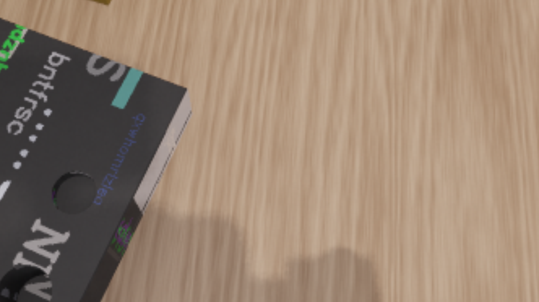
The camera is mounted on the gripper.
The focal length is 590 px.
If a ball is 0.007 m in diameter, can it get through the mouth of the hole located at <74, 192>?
yes
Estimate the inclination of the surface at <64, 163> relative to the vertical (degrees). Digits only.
89
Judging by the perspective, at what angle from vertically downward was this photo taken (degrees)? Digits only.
21
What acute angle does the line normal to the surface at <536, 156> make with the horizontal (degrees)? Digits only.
90
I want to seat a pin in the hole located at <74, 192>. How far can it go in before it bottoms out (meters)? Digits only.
0.004
